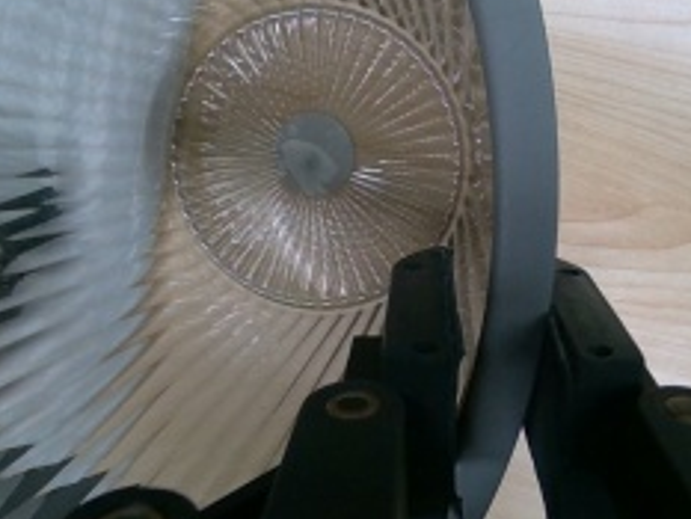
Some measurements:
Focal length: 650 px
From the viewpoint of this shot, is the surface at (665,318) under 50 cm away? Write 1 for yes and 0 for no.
1

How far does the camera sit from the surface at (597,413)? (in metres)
0.08 m

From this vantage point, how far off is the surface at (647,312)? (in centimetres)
33 cm

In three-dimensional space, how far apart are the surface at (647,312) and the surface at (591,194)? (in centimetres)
7 cm

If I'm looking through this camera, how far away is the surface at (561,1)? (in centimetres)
31 cm

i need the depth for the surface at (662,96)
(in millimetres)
310 mm

